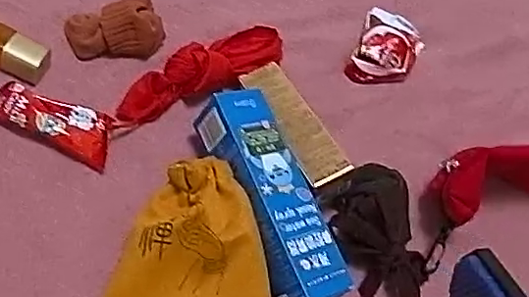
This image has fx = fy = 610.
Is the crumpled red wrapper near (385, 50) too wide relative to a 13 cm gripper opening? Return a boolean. false
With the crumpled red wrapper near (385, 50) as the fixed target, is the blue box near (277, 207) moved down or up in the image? up
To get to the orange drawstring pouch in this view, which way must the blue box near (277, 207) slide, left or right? left
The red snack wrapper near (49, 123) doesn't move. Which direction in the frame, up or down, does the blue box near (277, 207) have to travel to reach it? up
